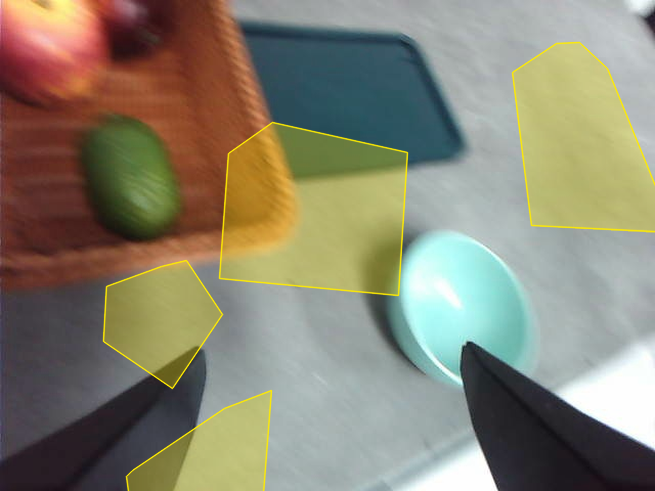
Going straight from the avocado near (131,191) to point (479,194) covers 34.8 cm.
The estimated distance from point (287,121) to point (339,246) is 12.3 cm.
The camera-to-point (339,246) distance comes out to 38.8 cm.
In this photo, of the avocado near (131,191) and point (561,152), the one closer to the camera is the avocado near (131,191).
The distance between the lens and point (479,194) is 48.9 cm.
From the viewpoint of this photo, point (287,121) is 41.3 cm away.
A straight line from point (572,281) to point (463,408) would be 21.3 cm long.
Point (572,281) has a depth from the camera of 49.9 cm.
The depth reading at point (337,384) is 34.1 cm.
